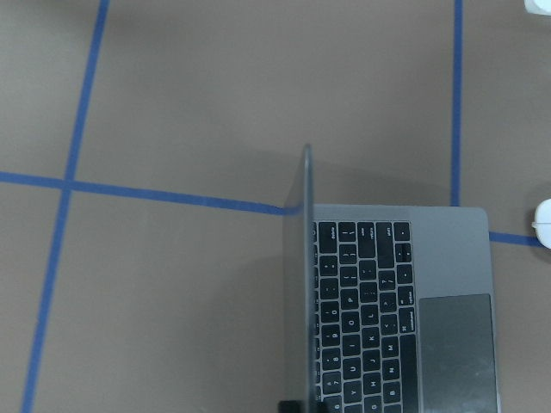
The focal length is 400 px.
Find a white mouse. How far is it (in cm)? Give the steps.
Position in the image: (542, 219)
Opposite edges: (541, 203), (541, 242)
Span in the image = 242 - 203 = 39 px
Real span ~ 4.0 cm
Distance from the camera = focal length * real span / span in the image = 400 * 4.0 / 39 = 41.0 cm
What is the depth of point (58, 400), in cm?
36.3
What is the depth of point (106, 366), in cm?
37.1
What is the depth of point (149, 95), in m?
0.413
